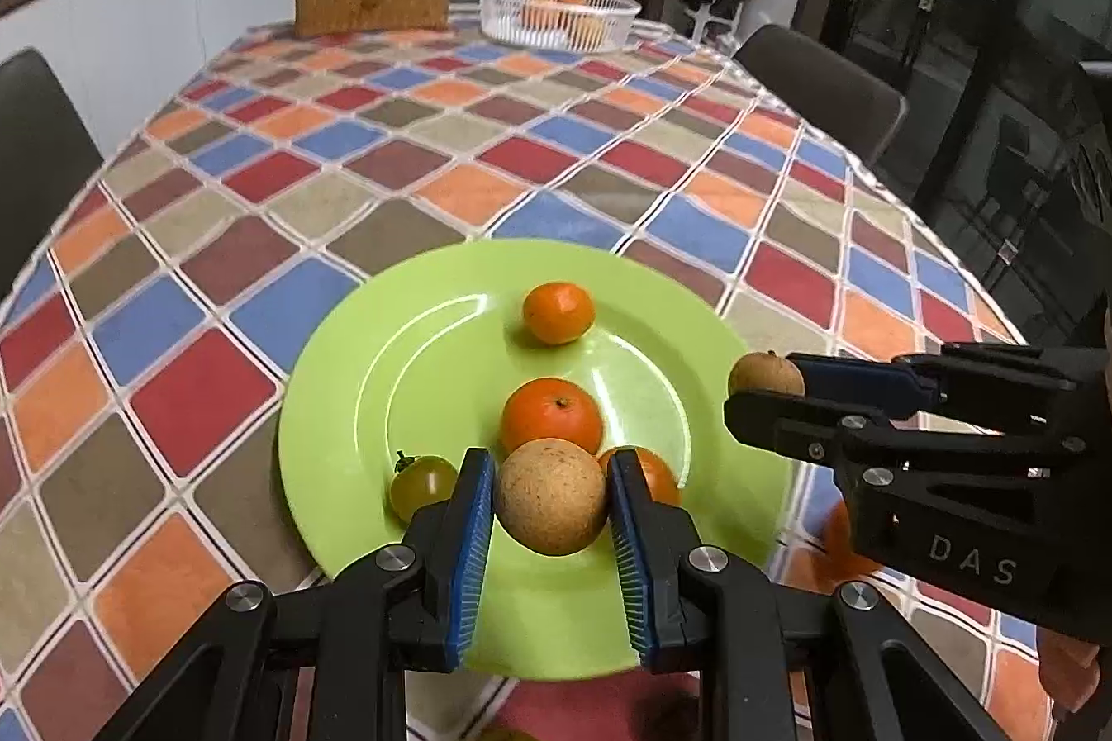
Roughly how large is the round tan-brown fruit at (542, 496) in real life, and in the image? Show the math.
Real size ≈ 2.4 cm
Opposite edges: (497, 496), (605, 496)
Size in pixels = 605 - 497 = 108 px
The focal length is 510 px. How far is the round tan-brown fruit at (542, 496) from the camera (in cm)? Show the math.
Distance from the camera = focal length * real size / size in pixels = 510 * 2.4 / 108 = 11.3 cm
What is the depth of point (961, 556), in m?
0.061
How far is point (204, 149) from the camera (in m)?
0.375
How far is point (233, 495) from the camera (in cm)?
17.7
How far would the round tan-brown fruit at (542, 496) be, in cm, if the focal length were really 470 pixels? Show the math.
Distance from the camera = focal length * real size / size in pixels = 470 * 2.4 / 108 = 10.4 cm
